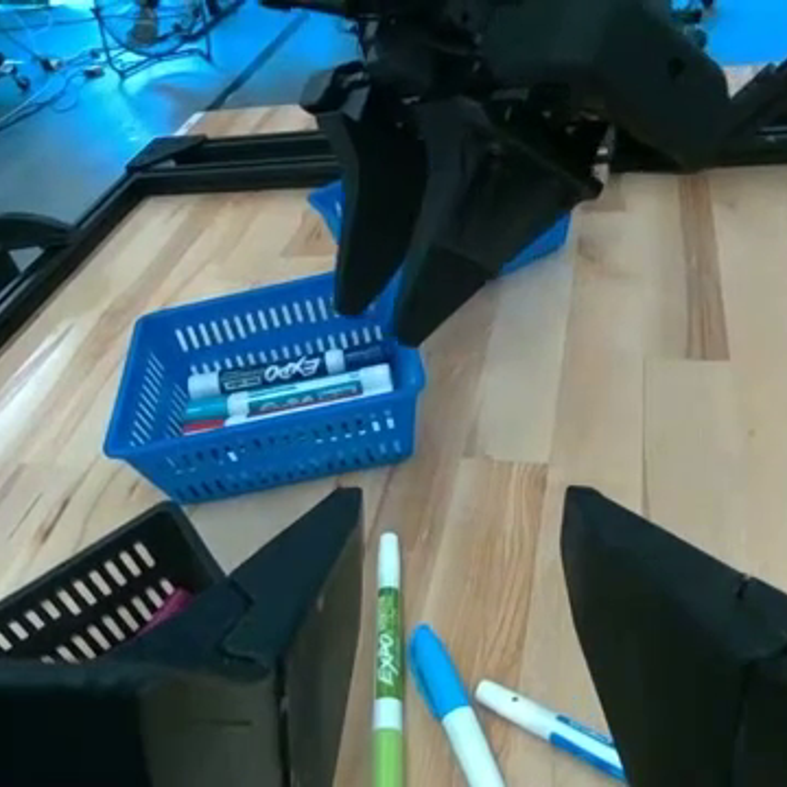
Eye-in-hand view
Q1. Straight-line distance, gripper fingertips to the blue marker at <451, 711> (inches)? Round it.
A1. The blue marker at <451, 711> sits 7 inches from the gripper's fingertips.

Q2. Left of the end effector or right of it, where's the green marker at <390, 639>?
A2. Aligning the TCP with the green marker at <390, 639> requires a shift to the left.

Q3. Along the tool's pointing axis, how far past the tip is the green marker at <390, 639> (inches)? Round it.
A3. The forward distance from the fingertips along the approach axis to the green marker at <390, 639> is 5 inches.

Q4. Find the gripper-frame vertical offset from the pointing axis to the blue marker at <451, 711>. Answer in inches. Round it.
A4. The gripper's vertical error to the blue marker at <451, 711>, expressed in its own frame, is 5 inches down.

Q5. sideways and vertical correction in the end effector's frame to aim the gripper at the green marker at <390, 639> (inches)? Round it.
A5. The in-plane displacement from the gripper axis to the green marker at <390, 639> amounts to 1 inch to the left and 5 inches down.

